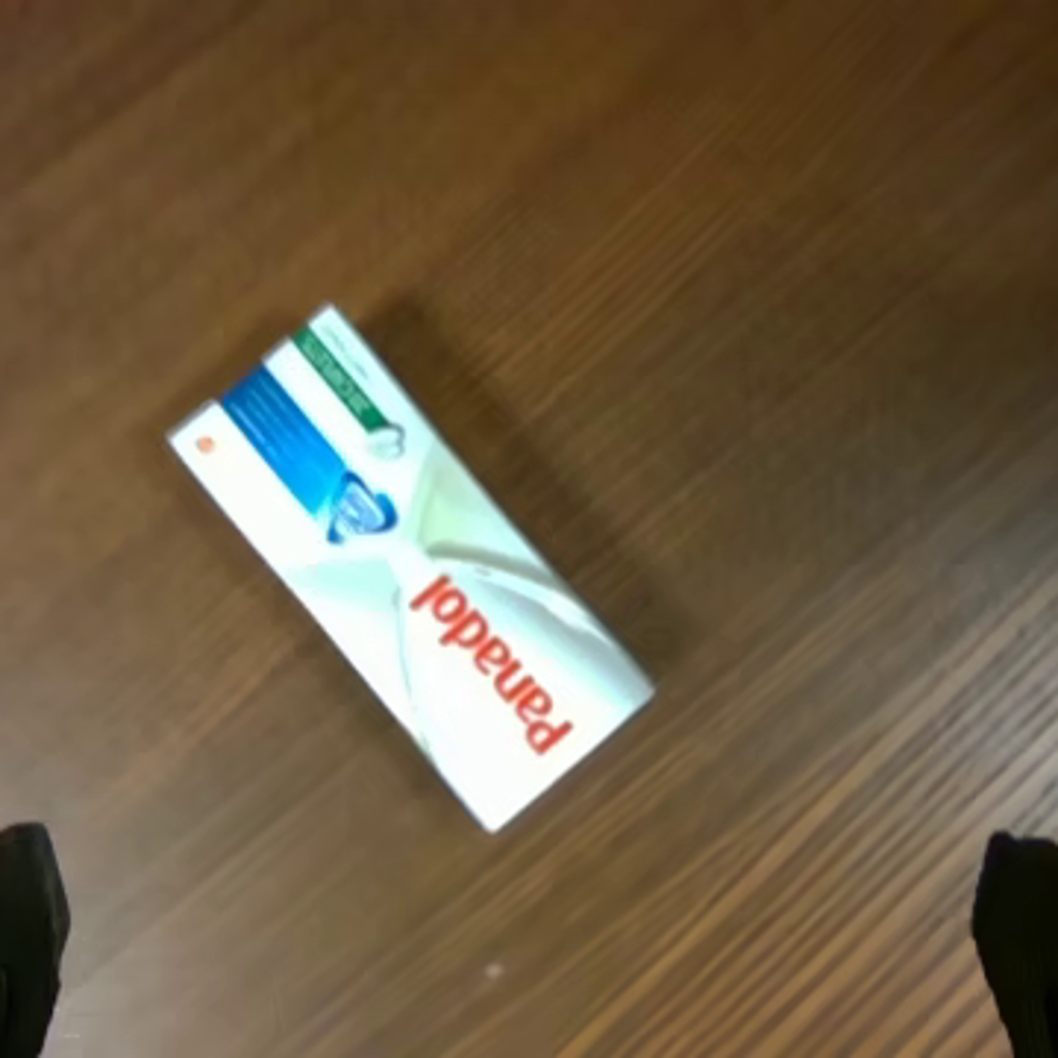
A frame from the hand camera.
(1) How much jaw opening does the white box require?
a: 9.6 centimetres b: 39.1 centimetres c: 4.8 centimetres d: 19.4 centimetres
Solution: c
(2) Roughly how long would you say the white box is?
a: 24.8 centimetres b: 11.9 centimetres
Solution: b
